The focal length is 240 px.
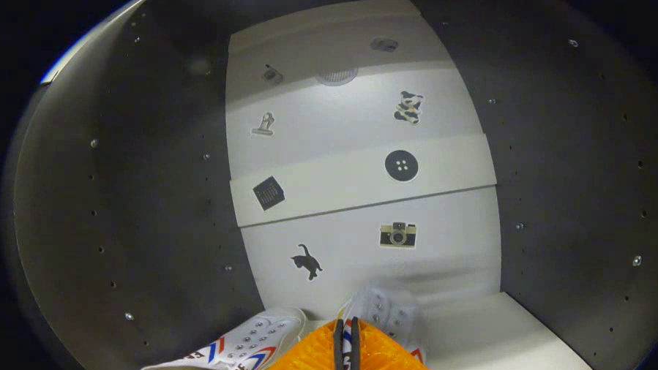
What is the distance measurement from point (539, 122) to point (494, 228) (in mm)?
173

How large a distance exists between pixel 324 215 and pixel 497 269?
247 millimetres

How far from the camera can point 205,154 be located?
29.2cm

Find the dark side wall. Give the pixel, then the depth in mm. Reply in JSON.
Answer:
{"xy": [155, 230], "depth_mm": 188}

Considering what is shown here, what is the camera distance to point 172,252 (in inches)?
7.85

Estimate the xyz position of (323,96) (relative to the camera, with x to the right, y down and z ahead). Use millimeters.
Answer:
(-10, -142, 314)

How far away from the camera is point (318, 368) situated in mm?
74

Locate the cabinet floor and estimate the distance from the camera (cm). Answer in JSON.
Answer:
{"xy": [506, 362], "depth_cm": 10.1}

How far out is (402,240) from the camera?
0.902ft

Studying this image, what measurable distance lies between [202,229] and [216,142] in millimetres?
146

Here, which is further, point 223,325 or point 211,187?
point 211,187

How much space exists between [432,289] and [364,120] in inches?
10.50

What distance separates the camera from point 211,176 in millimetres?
296

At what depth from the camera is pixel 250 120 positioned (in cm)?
33.7

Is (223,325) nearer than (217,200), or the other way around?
(223,325)

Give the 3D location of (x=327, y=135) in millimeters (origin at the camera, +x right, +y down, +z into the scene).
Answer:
(-3, -74, 307)

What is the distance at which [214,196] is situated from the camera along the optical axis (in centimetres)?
29.4

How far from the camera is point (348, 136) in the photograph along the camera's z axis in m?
0.302
